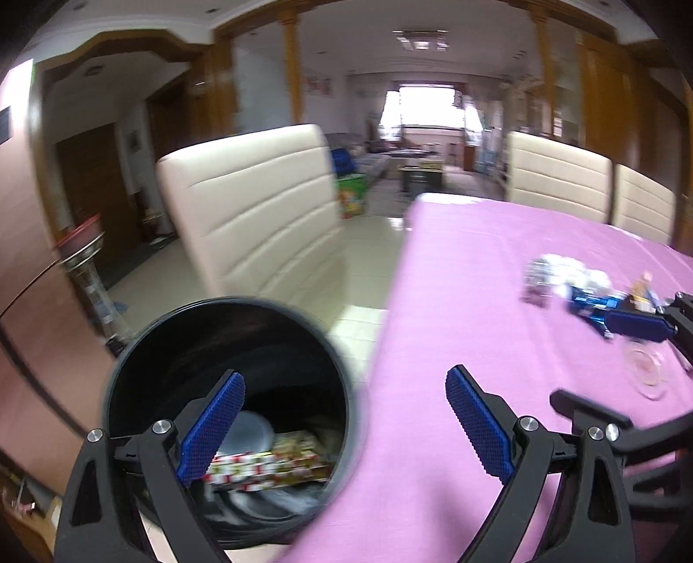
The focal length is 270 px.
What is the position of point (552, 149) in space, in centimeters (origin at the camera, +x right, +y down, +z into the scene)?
(64.7, -42.7, 59.1)

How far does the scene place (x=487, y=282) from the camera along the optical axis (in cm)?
29.6

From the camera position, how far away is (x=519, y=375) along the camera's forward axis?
18.0cm

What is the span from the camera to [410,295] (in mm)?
291

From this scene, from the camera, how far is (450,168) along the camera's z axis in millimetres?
5124

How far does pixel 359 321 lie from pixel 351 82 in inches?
234.66

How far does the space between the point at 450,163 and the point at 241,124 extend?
14.868ft

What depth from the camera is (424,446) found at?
0.480ft

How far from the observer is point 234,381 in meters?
0.100

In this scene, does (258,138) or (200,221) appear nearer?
(200,221)

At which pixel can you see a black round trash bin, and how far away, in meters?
(221, 331), 0.254 meters

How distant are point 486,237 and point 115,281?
3451 mm

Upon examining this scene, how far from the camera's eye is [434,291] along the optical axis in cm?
29.1

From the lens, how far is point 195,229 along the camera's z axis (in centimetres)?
29.7

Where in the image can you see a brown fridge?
(20, 268)

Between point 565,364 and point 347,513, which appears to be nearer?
point 347,513

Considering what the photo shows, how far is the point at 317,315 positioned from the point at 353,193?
228.8 centimetres

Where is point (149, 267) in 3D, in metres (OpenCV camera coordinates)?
(-2.208, -0.188, 2.435)

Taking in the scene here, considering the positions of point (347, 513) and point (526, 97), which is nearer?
point (347, 513)

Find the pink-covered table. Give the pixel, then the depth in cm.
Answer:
(455,304), 26.8 cm
